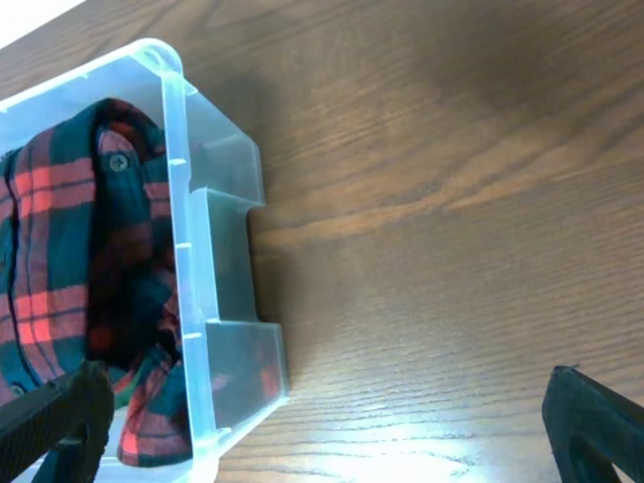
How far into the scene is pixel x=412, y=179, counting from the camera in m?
Approx. 0.338 m.
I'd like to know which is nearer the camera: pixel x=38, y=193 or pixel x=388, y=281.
Pixel x=38, y=193.
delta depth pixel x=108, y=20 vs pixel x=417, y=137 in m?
Approx. 0.140 m.
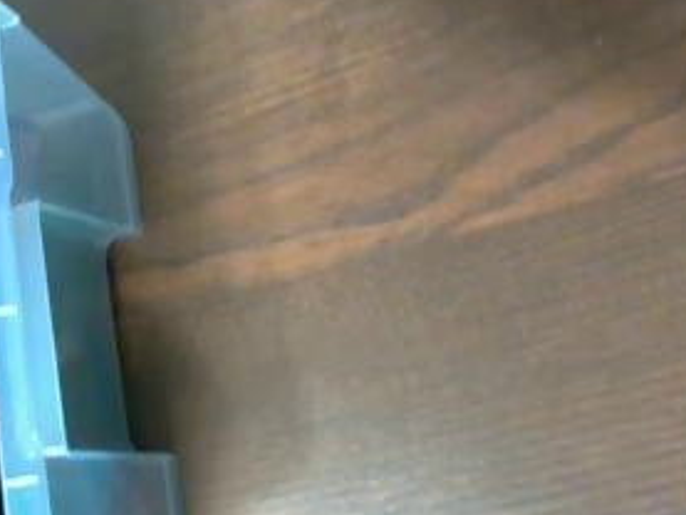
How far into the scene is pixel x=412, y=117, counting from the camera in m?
Approx. 0.349 m.
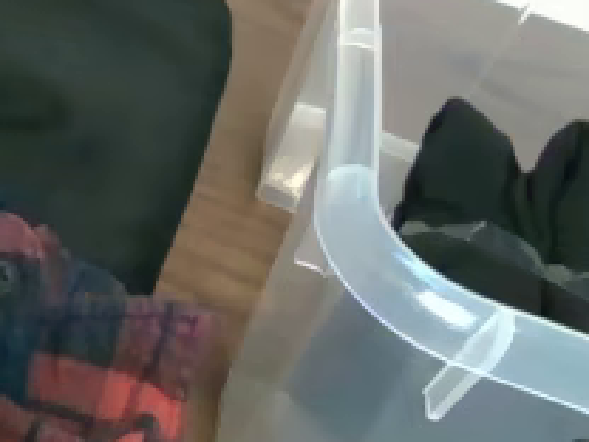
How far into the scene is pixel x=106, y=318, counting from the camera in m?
Approx. 0.229 m.
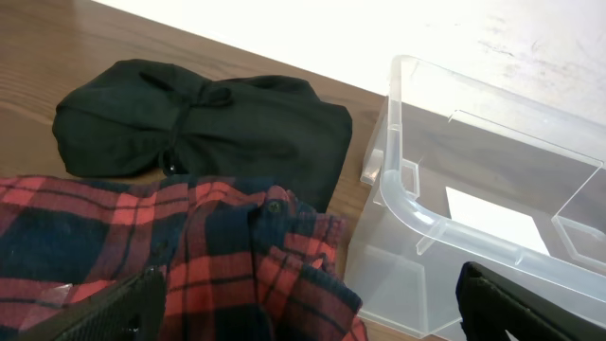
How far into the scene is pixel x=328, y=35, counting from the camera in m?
Approx. 0.541 m.
